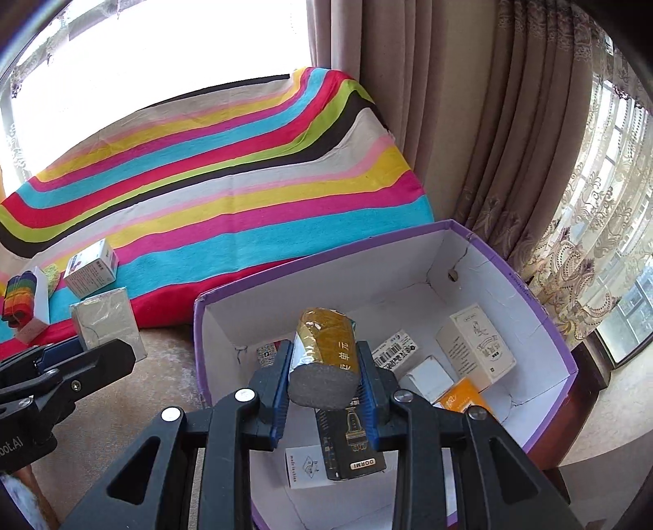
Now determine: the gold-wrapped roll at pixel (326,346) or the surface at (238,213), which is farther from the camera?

The surface at (238,213)

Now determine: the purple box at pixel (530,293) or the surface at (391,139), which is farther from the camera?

The surface at (391,139)

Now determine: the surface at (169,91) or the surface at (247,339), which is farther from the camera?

The surface at (169,91)

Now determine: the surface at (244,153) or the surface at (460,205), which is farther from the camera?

The surface at (460,205)

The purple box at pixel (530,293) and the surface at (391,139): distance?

27.4 cm

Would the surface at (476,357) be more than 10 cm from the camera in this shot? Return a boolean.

True

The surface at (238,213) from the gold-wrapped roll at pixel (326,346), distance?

24.7 cm

